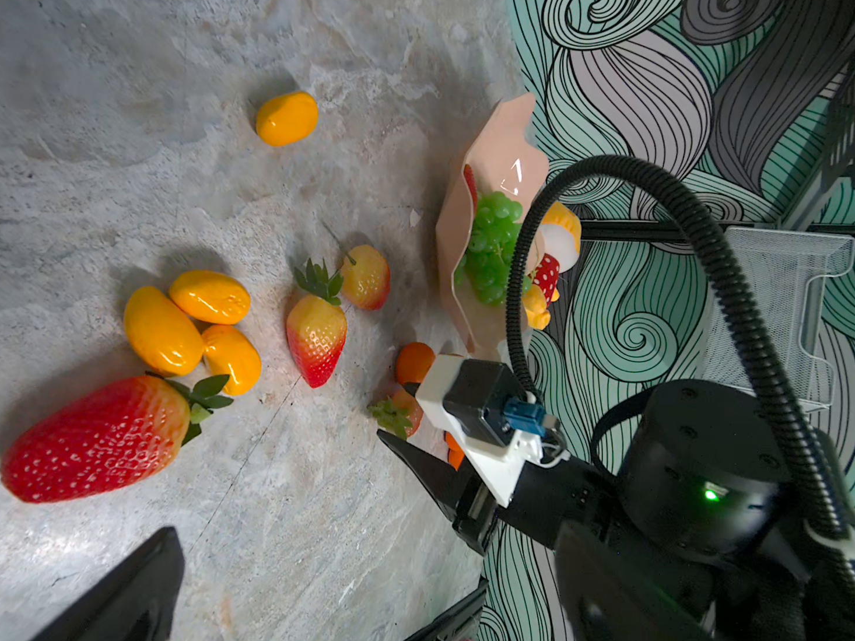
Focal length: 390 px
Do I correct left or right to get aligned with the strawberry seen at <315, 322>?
Left

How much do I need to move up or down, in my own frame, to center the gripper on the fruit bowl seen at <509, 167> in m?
Up by 0.033 meters

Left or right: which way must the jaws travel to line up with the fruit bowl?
Right

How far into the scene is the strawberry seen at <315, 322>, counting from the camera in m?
Around 0.228 meters

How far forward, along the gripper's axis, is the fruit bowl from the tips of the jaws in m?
Around 0.400 meters

